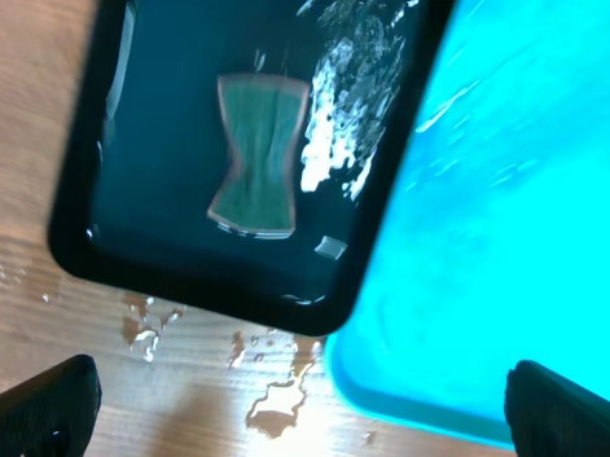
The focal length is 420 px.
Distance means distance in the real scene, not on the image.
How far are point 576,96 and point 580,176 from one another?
0.182 ft

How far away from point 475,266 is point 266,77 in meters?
0.20

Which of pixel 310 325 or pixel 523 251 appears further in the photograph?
pixel 523 251

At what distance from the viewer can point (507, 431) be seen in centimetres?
32.6

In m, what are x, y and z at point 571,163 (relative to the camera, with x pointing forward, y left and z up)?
(0.293, -0.187, 0.045)

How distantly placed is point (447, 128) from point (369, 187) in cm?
6.6

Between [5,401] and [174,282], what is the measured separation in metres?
0.21

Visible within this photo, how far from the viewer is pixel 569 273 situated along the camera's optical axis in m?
0.31

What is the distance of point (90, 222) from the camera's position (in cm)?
27.1

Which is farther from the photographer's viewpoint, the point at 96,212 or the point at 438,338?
the point at 438,338

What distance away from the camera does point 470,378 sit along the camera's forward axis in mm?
318

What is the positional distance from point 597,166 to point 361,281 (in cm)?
19.1

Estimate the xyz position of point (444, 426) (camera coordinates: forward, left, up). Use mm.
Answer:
(312, -104, -148)

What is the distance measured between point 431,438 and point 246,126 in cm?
27.4

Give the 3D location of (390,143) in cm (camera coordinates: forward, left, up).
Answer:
(27.4, -5.6, 5.6)

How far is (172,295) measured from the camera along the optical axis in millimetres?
254

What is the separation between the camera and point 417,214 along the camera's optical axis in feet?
0.95

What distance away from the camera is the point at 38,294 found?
0.927 feet

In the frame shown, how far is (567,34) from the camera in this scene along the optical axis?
0.905ft

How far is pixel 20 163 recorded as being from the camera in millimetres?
266
